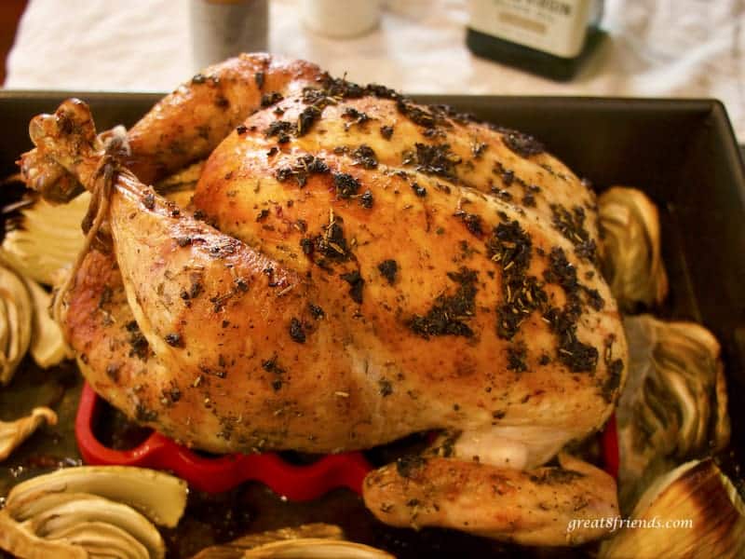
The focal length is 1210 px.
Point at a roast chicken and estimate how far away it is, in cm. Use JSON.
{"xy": [347, 293], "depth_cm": 45.9}
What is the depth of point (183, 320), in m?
0.447
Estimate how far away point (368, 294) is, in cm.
45.9
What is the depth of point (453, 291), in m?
0.461
